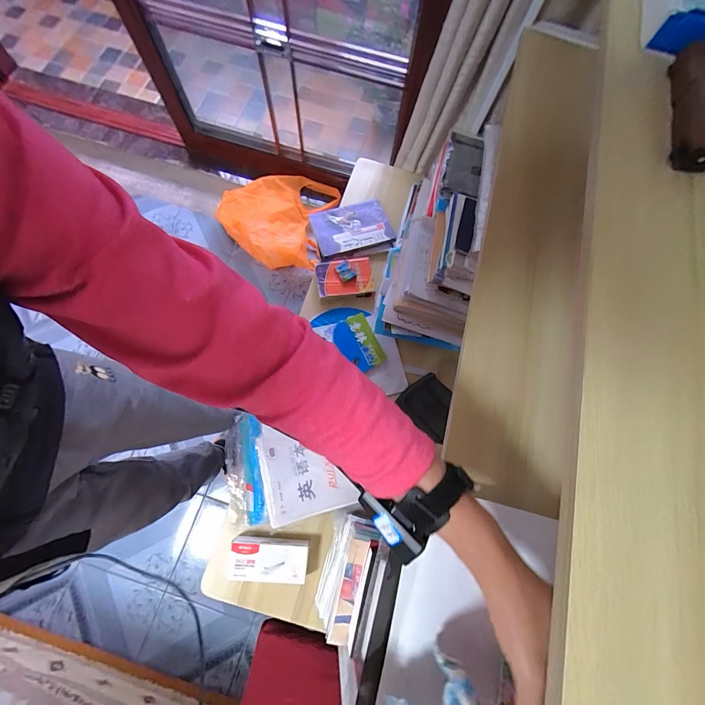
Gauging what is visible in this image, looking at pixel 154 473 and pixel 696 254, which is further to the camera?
pixel 154 473

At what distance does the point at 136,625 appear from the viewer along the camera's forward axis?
3.438 ft

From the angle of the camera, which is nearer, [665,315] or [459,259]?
[665,315]

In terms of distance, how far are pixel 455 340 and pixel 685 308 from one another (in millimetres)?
538

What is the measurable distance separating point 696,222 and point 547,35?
0.614m

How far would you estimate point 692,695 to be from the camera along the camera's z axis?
0.501 ft

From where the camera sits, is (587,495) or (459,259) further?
(459,259)

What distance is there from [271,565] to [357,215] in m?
0.874

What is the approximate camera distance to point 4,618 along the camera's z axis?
1002mm

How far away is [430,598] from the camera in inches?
12.60

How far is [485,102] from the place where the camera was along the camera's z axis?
73.1 cm

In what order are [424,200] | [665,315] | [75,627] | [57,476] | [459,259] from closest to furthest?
[665,315] → [57,476] → [459,259] → [424,200] → [75,627]

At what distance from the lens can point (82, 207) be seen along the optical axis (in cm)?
17.3

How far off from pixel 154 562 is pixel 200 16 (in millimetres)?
1855

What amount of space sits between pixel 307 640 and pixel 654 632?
2.382 ft

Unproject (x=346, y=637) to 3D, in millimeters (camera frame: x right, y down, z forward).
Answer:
(-12, 523, 596)

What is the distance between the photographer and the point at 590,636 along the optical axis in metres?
0.158

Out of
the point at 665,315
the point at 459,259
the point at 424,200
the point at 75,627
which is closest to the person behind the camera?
the point at 665,315

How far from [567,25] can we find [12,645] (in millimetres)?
2013

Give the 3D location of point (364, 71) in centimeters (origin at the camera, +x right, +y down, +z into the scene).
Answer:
(3.9, -87.8, 101.6)

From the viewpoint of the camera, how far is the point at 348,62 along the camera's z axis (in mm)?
1011

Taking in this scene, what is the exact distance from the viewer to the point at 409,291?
0.682 m

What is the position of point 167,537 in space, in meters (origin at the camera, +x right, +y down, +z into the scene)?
(-0.634, 0.633, 1.112)
